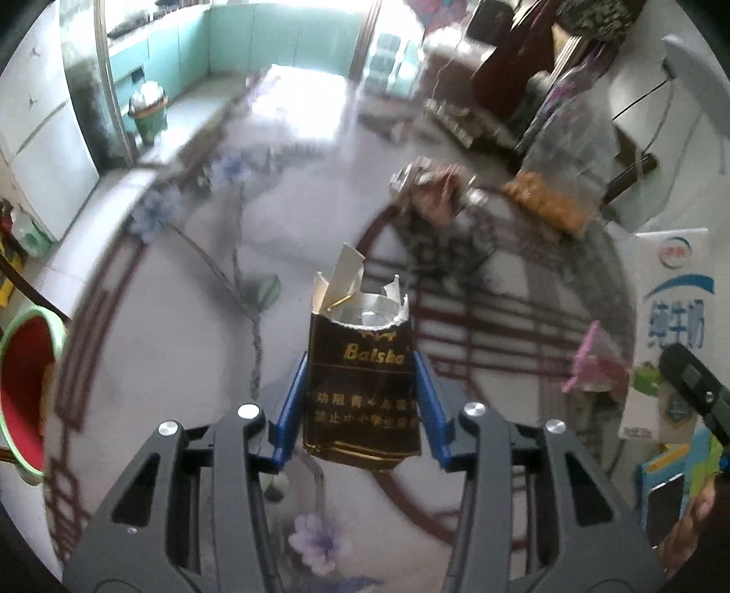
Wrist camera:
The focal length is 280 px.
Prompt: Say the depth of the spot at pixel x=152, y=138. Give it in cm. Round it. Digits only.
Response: 117

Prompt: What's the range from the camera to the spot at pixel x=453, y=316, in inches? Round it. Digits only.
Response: 9

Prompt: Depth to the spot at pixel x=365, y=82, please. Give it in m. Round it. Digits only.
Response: 0.82

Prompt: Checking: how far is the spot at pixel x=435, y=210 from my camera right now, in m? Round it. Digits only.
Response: 0.26

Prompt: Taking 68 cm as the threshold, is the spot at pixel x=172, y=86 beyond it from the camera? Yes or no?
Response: yes

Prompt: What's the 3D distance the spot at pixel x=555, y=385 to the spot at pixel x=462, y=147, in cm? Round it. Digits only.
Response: 36

